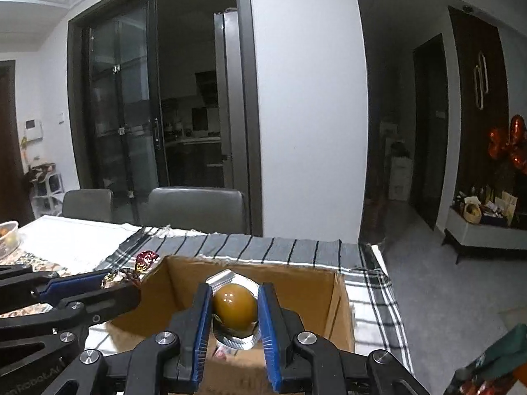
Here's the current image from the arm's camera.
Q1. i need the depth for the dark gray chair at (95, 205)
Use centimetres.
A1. 92.5

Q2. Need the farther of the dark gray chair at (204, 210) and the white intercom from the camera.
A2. white intercom

